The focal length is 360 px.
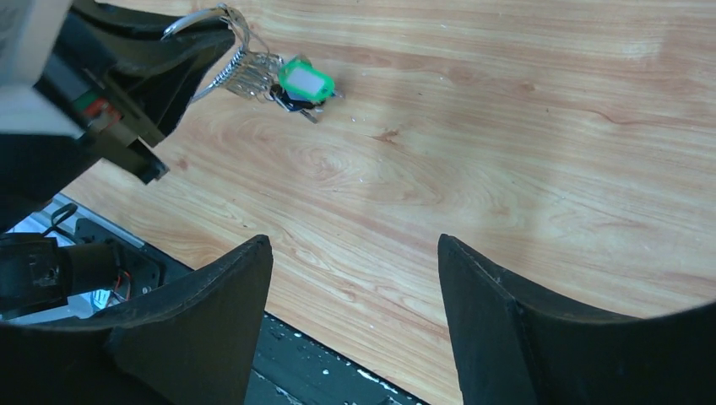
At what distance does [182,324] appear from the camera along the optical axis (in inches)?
2.95

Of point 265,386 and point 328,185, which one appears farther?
point 265,386

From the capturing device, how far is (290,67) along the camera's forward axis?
0.790 ft

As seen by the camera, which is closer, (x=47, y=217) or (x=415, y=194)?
(x=415, y=194)

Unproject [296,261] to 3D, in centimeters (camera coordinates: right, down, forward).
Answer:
(-5.7, 6.0, 35.6)

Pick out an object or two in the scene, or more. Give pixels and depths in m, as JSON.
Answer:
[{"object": "keys", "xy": [288, 84], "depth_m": 0.246}]

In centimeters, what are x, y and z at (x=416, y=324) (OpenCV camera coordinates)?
(5.2, 10.3, 30.1)

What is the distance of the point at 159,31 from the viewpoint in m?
0.179

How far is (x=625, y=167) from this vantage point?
0.759 ft

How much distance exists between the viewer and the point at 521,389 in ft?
0.241

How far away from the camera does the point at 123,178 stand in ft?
1.597

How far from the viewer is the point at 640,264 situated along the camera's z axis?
0.753 feet

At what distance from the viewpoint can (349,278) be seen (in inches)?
12.96

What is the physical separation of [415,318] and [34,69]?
279 mm

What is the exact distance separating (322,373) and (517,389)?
303mm

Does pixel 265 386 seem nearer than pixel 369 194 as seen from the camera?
No

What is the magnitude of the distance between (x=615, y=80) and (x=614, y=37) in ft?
0.091

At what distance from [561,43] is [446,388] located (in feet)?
0.892
